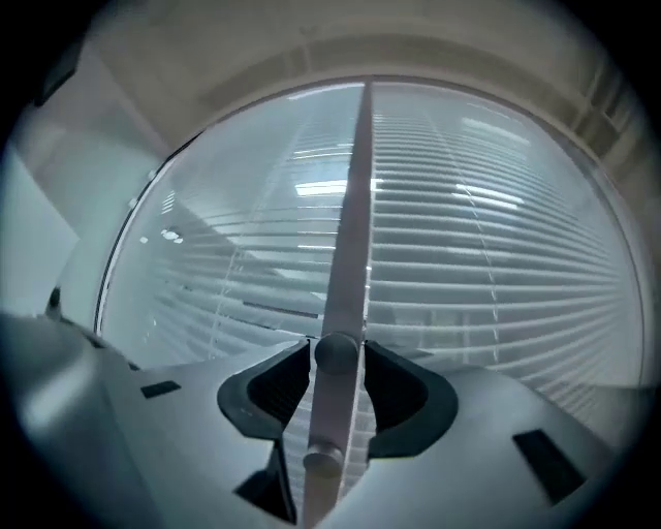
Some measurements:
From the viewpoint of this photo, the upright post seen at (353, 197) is 17 centimeters away.
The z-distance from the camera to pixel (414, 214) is 17 centimeters.
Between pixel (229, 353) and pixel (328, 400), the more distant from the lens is pixel (229, 353).
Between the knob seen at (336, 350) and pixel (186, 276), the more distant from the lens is pixel (186, 276).
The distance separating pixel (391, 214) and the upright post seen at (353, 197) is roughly 5 centimeters.
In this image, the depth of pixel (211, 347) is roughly 16 centimeters.
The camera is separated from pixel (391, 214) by 17 centimeters.
